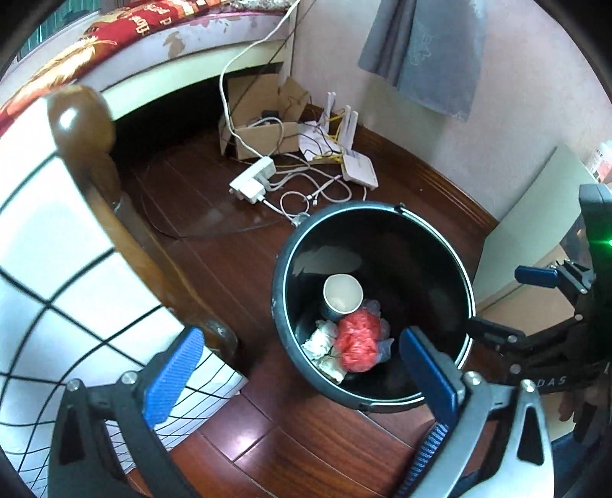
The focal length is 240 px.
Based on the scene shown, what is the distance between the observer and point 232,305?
1.497 ft

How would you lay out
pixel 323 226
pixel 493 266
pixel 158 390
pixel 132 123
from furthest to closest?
pixel 132 123 > pixel 493 266 > pixel 323 226 > pixel 158 390

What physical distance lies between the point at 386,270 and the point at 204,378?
311mm

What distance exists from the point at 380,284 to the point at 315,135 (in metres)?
0.589

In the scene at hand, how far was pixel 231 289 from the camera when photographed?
1.554 ft

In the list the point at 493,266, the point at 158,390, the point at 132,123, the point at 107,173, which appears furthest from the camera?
the point at 132,123

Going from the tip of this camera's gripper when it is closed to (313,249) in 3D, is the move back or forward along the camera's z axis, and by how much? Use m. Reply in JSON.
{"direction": "forward", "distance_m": 0.169}

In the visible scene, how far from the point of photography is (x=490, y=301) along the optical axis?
14.97 inches

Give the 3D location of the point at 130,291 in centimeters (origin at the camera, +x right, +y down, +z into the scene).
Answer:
(-6.9, 1.3, 7.7)

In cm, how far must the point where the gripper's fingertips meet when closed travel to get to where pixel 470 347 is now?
20.6

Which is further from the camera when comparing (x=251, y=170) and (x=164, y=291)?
(x=251, y=170)

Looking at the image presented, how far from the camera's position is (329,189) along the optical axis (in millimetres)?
633

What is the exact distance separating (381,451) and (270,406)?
0.791 feet

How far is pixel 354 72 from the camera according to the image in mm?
580

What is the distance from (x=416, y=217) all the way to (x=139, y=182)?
31.75 inches

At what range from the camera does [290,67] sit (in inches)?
27.01

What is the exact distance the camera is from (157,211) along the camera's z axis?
56.7 cm

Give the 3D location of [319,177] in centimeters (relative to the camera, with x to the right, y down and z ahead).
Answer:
(6.2, -24.4, 65.3)

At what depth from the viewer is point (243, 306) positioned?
1.498 feet

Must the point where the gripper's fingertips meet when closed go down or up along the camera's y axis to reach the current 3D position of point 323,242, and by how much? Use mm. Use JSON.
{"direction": "up", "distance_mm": 59}

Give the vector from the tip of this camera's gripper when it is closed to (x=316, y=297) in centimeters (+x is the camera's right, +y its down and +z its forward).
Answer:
(3.4, 3.6, 31.1)

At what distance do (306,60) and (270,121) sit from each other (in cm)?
29.9

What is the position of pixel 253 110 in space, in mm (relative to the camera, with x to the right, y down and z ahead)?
(-173, -566, 741)

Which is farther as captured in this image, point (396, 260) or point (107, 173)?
point (107, 173)

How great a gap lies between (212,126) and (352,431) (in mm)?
1079

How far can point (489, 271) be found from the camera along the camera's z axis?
45.7 centimetres

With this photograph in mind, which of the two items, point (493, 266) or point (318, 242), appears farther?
point (493, 266)
